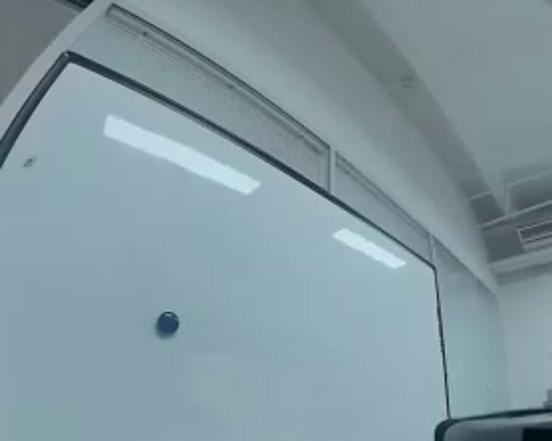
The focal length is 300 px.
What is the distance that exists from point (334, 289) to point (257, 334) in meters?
0.24

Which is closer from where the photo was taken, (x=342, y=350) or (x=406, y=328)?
(x=342, y=350)

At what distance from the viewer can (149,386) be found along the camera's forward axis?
0.37 metres

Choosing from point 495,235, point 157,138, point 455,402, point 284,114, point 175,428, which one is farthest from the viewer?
point 495,235

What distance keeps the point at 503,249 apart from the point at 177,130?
449.4cm

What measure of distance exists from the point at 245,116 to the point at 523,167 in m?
3.22

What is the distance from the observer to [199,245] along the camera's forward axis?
1.683 ft

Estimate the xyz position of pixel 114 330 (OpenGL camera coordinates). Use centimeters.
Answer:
(-22.4, -13.4, -38.1)

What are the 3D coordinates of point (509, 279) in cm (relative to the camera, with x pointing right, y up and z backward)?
(343.1, -69.8, -353.8)

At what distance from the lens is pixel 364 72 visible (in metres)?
2.46

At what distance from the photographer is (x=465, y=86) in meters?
2.29

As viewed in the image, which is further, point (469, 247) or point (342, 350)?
point (469, 247)

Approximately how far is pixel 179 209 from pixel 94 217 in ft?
0.44

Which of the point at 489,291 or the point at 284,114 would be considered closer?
the point at 284,114

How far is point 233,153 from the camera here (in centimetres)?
64.3

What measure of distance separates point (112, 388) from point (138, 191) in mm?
288

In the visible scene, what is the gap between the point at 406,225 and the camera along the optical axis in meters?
2.00

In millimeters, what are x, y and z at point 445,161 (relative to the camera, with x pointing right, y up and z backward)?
(1822, 743, -3061)

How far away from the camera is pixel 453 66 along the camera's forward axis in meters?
2.18

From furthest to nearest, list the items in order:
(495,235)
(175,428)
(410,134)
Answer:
(495,235) → (410,134) → (175,428)

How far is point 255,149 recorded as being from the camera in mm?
687

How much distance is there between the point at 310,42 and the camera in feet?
6.61

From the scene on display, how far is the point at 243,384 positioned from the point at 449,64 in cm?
274.2
